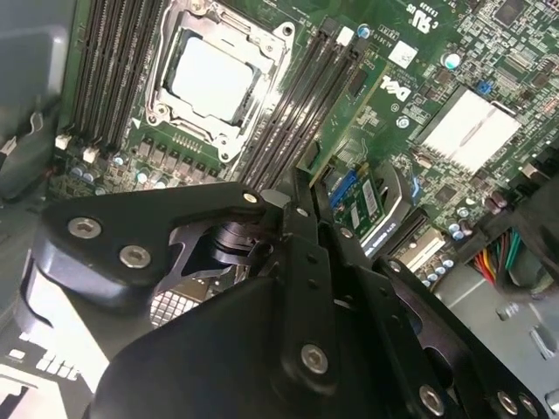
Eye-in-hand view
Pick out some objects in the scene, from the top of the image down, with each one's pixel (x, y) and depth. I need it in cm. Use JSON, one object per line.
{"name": "black memory slot", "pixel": [95, 15], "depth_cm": 20.5}
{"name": "black memory slot", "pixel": [147, 30], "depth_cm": 20.8}
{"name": "black memory slot", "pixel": [121, 56], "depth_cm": 21.7}
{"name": "green motherboard", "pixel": [458, 96], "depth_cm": 20.6}
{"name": "black memory slot", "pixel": [93, 110], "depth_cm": 23.8}
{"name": "black memory slot", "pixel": [314, 120], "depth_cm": 22.9}
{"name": "black memory slot", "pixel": [282, 133], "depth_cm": 23.6}
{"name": "small green circuit board", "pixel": [361, 209], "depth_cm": 21.1}
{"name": "multicolored wire bundle", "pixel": [499, 257], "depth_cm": 23.9}

